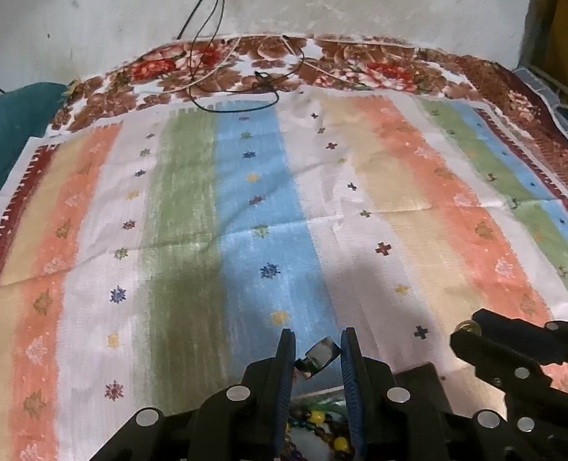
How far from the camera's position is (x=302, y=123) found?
0.55 m

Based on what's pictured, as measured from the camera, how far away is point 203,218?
392mm

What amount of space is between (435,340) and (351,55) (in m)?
0.80

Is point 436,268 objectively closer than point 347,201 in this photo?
Yes

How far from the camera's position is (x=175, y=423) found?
65mm

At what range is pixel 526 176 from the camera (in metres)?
0.52

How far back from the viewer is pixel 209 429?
0.06m

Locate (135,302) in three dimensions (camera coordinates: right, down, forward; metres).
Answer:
(-0.172, 0.077, 0.305)

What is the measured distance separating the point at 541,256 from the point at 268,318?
44.6 cm

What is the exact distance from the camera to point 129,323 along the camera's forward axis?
287mm

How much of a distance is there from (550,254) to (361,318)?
383mm

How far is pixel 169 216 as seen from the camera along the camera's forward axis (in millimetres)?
395

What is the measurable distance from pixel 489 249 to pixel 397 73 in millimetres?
625

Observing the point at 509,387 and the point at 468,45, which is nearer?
the point at 509,387

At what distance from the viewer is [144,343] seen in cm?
27.2

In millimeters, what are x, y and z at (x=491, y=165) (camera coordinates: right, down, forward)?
(438, -155, 520)

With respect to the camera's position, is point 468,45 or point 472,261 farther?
point 468,45

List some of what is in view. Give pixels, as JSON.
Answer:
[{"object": "beaded bracelets", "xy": [320, 451]}]
